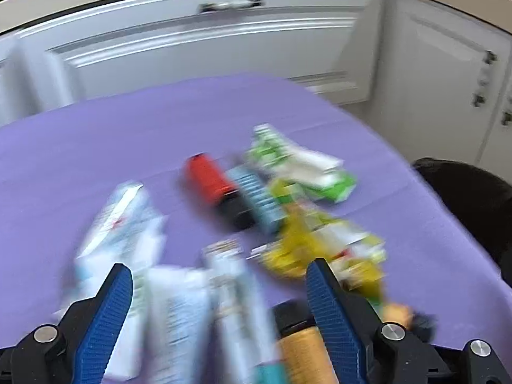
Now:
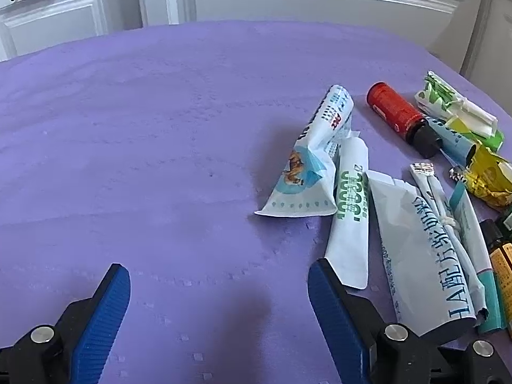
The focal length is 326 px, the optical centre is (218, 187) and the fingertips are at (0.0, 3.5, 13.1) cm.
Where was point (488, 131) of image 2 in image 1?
[327, 180]
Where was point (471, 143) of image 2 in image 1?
[279, 213]
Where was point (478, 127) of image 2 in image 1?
[314, 179]
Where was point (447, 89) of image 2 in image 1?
[277, 142]
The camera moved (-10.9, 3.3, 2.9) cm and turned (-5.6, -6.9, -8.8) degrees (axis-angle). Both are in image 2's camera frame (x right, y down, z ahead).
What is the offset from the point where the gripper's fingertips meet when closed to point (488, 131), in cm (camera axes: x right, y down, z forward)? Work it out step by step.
In image 1: (327, 180)
Lens distortion: too large to triangulate
Depth ≈ 19.1 cm
Right of the camera ≈ 21.7 cm
Down from the camera ≈ -4.5 cm
From the fingertips = (right, down, depth) - fingertips = (21.7, -4.5, 19.1) - (0.0, 3.5, 13.1) = (21.7, -8.0, 6.0) cm
Would closing now pinch that exact spot? no
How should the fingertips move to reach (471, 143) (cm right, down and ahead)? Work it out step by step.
In image 1: (279, 213)
Lens distortion: too large to triangulate
Depth ≈ 16.9 cm
Right of the camera ≈ 17.1 cm
Down from the camera ≈ -3.0 cm
From the fingertips = (right, down, depth) - fingertips = (17.1, -3.0, 16.9) - (0.0, 3.5, 13.1) = (17.1, -6.5, 3.8) cm
Would closing now pinch that exact spot? no
